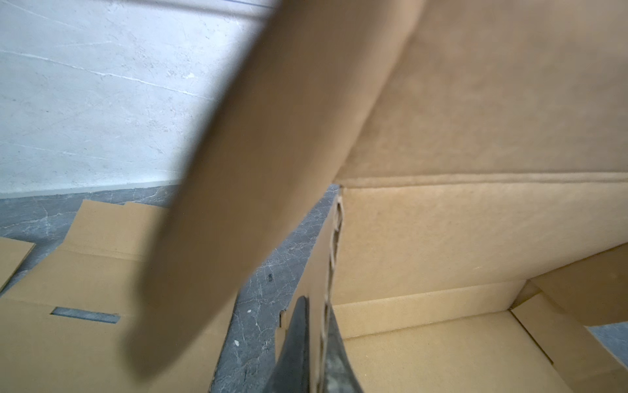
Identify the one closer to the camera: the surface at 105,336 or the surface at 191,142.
the surface at 105,336
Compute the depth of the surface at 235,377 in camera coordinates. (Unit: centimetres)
around 18.0 cm
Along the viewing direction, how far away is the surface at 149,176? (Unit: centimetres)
around 34.8 cm
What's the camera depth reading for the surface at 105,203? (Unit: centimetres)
around 25.2 cm
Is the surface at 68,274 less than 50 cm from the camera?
yes
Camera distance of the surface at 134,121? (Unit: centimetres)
around 30.0 cm
